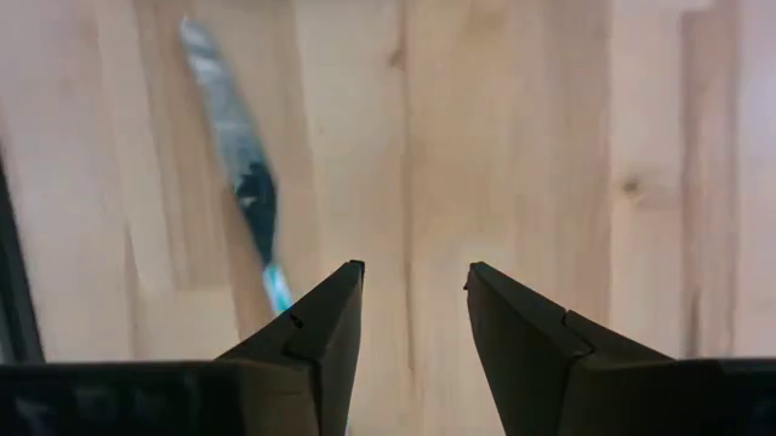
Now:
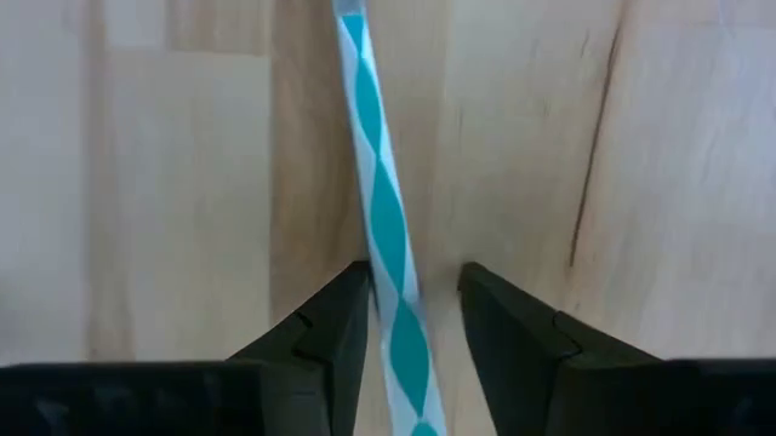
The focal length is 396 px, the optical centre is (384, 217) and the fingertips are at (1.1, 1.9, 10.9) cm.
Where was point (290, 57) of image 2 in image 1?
[242, 284]
